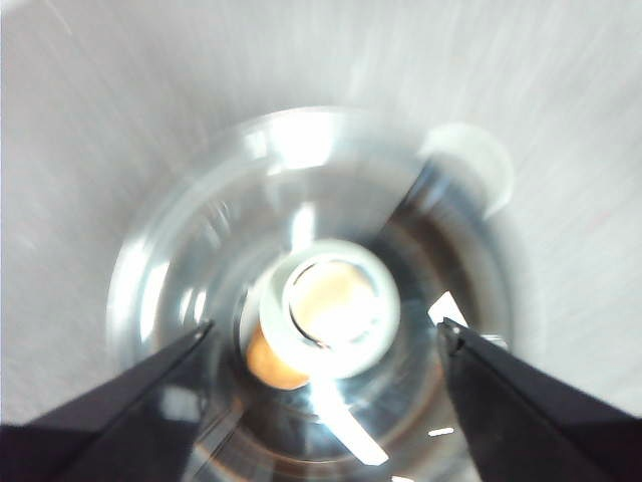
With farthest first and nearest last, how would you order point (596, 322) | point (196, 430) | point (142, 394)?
point (596, 322), point (196, 430), point (142, 394)

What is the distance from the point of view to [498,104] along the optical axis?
481mm

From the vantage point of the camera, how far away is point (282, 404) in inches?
13.90

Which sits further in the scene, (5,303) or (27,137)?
(27,137)

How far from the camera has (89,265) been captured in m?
0.418

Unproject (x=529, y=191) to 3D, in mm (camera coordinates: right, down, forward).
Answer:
(203, -51, 463)

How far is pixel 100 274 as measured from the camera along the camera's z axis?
41.6 centimetres

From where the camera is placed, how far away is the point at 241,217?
0.319 m

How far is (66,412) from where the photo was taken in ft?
0.271

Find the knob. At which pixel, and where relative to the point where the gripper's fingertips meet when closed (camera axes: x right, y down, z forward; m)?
(327, 320), offset (0.000, 0.012, 0.090)

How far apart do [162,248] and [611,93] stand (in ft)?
1.596

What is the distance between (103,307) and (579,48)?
0.554m

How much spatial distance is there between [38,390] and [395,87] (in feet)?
1.428

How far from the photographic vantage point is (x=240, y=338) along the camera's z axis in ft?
1.143

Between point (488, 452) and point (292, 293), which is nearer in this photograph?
point (488, 452)

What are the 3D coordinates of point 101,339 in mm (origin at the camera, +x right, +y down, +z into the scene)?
(-199, 86, 402)

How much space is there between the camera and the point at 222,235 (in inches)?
12.34

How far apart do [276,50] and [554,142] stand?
0.304m
